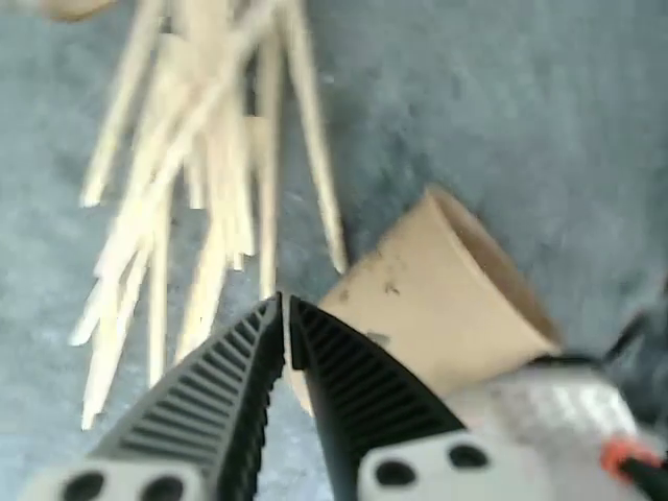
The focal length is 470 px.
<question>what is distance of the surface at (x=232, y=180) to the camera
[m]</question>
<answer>Approximately 0.191 m.</answer>
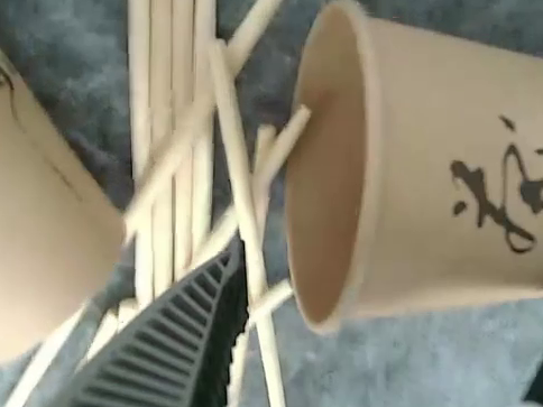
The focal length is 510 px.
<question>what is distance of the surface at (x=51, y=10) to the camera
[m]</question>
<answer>Approximately 0.133 m.</answer>
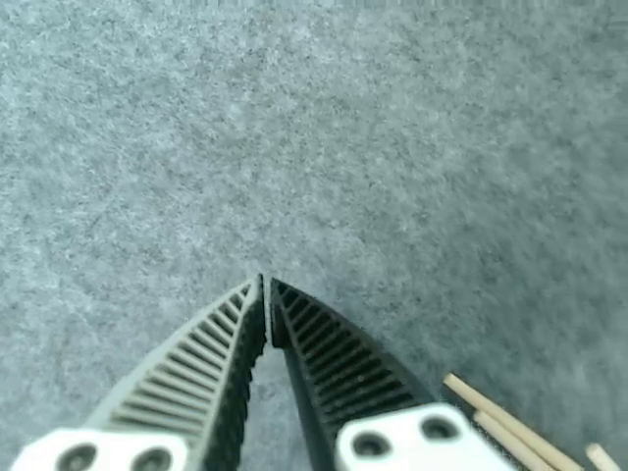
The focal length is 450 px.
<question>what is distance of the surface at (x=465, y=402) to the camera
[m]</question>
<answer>Approximately 0.152 m.</answer>
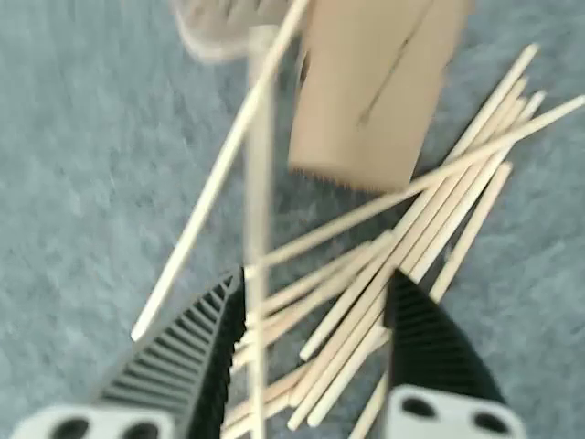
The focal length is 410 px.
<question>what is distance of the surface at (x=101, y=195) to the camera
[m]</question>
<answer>Approximately 0.186 m.</answer>
